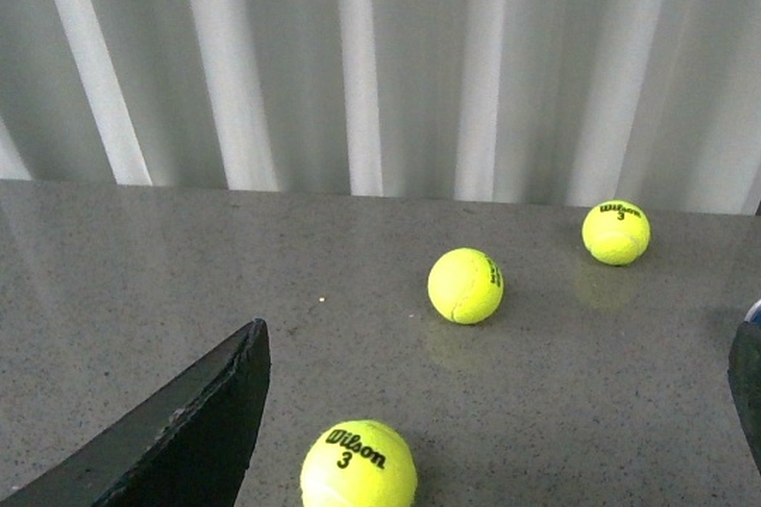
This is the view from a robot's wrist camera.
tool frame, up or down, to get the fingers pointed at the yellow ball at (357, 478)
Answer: down
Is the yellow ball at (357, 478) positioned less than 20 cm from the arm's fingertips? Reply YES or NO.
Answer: NO
